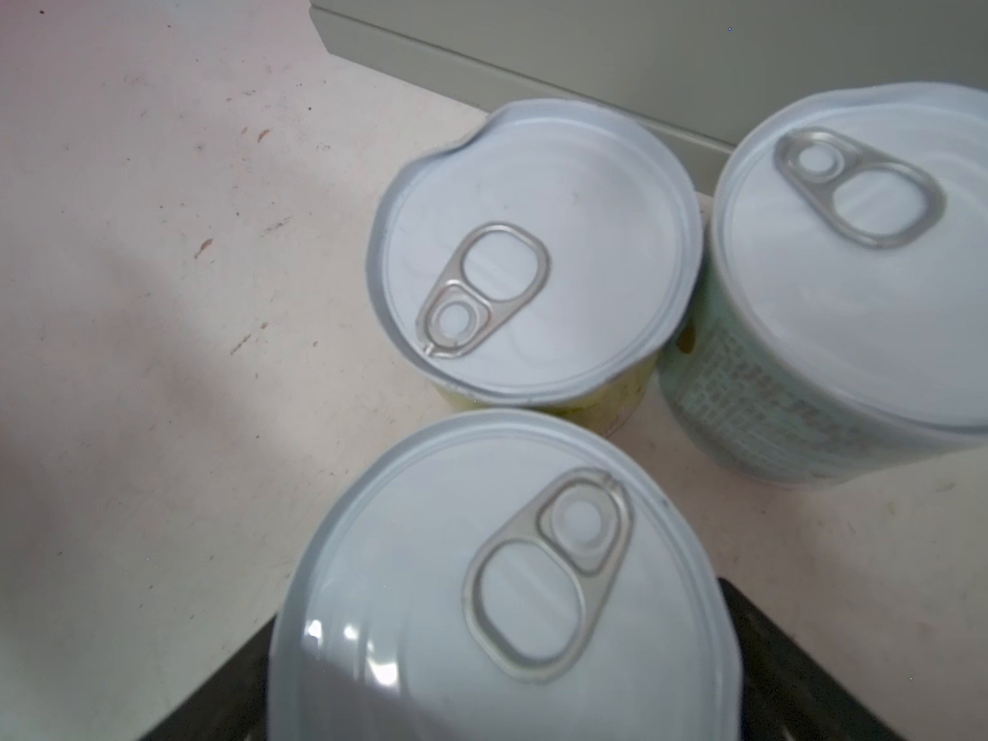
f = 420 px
For a student exercise: find the displacement, in the gripper frame, from the fingertips to the white-lidded tin @ (506, 601). (Unit: centimetres) Roughly is fine.
0 centimeters to the right; 2 centimeters up; 2 centimeters back
